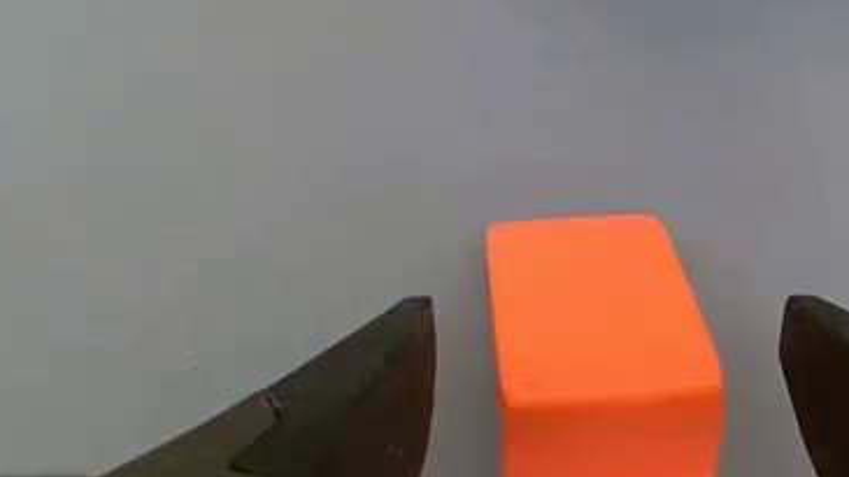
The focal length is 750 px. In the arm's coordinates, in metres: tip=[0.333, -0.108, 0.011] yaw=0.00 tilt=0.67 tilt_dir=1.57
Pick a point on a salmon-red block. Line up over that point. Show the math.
Salmon-red block: pixel (598, 385)
Going straight down, the gripper lands at: (609, 324)
Gap right in the image ≈ -0.003 m
Gap up in the image ≈ -0.009 m
Image right, in the arm's axes = (cos(yaw), sin(yaw)) = (cos(0.00), sin(0.00)) = (1.000, 0.000)
Image up, in the arm's axes = (-sin(yaw), cos(yaw)) = (0.000, 1.000)
Move = gap right × image right + gap up × image up = -0.003 × (1.000, 0.000) + (-0.009) × (0.000, 1.000) = (-0.003, -0.009) m
Goal = tip + move = (0.333, -0.108) + (-0.003, -0.009) = (0.330, -0.117) m
Length of the move = √((-0.003)² + (-0.009)²) = 0.009 m
Lined up to begin with (within 0.02 m)? 0.009 < 0.02, so yes
